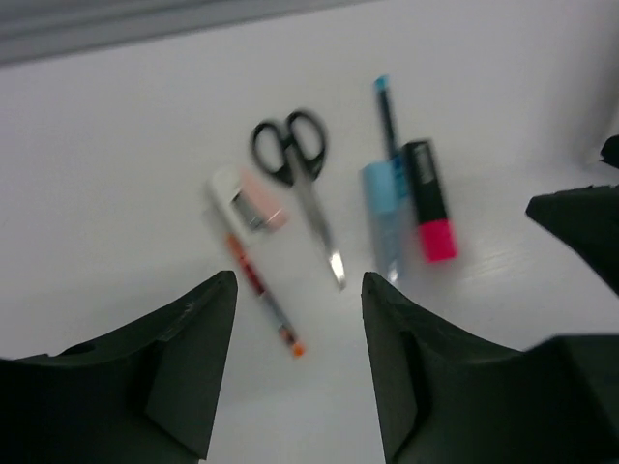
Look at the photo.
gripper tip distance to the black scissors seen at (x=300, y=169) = 0.186 m
